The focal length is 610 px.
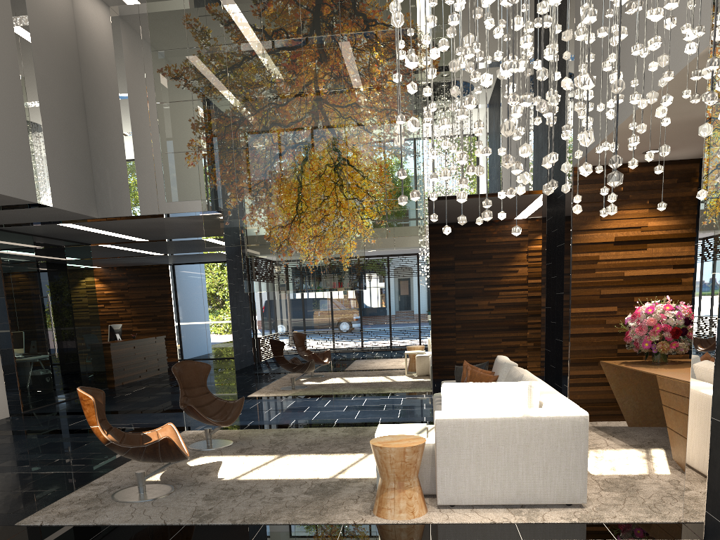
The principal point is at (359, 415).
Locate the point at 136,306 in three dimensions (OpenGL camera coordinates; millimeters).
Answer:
(-6533, 3182, -17742)

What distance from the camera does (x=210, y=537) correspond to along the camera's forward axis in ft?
13.1

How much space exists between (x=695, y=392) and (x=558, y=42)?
535 cm

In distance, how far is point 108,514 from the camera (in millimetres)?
4521

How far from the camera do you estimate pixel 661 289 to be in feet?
21.7

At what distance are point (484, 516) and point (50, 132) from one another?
7.09 meters

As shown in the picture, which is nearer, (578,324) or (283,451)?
(283,451)

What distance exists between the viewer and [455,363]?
37.0 feet

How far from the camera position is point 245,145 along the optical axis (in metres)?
7.24

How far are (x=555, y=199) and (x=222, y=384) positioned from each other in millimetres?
7129

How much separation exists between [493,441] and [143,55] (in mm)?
7340

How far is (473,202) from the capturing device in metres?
8.65

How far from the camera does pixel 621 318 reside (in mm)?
6733

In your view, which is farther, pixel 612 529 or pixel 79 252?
pixel 79 252

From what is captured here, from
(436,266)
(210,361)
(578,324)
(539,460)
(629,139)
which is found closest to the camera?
(629,139)

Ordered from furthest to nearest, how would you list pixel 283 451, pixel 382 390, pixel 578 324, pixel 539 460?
pixel 382 390, pixel 578 324, pixel 283 451, pixel 539 460

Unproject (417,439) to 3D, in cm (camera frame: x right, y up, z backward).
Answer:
(40, -16, -425)

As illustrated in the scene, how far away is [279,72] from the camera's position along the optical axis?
705 cm

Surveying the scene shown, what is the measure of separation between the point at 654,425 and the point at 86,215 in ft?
25.1

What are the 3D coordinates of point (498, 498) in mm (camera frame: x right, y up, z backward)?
(972, -582, -4242)

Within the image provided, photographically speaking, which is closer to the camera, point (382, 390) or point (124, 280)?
point (382, 390)

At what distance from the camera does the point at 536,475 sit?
4.18m

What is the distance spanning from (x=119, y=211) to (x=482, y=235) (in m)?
6.01
